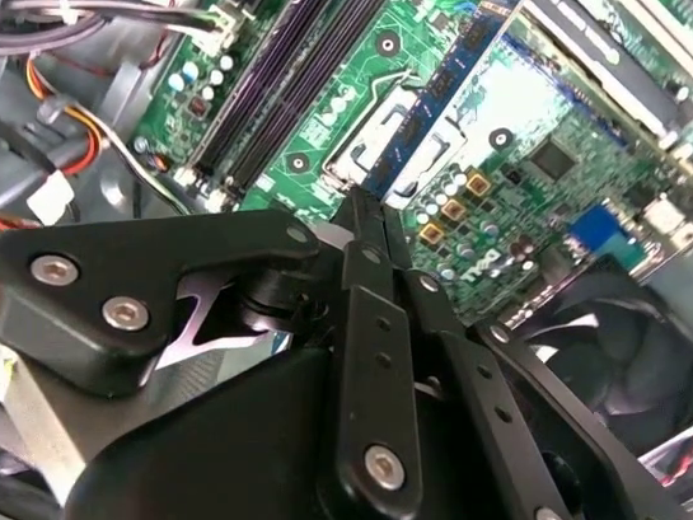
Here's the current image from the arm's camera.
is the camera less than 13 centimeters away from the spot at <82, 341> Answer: Yes
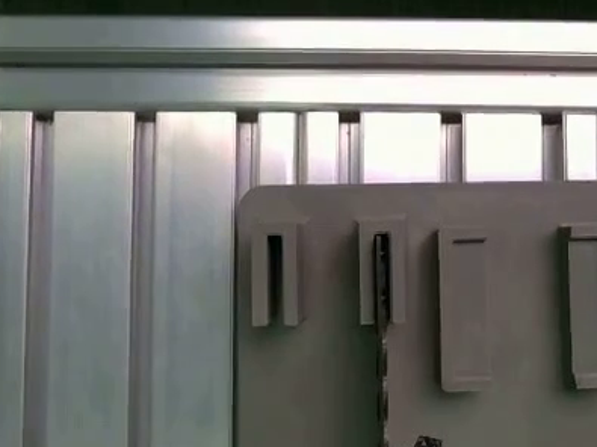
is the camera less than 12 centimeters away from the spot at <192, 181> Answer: No
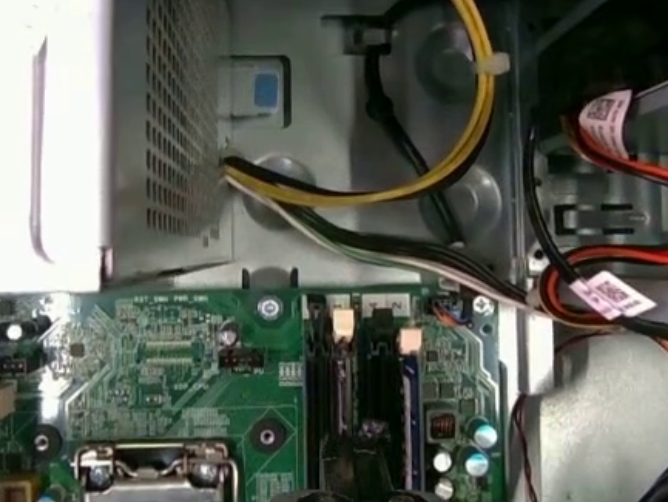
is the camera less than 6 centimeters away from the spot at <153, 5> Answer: No
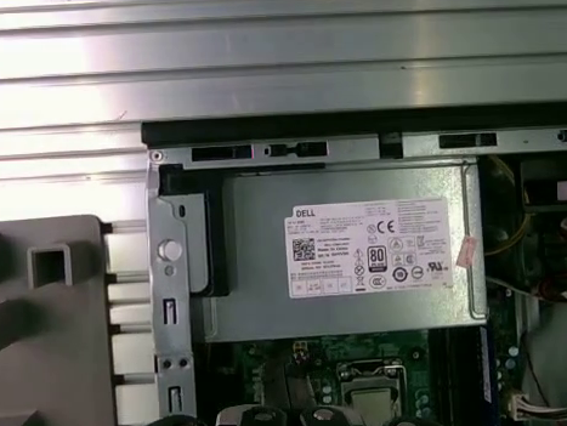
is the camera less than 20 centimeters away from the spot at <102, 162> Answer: No
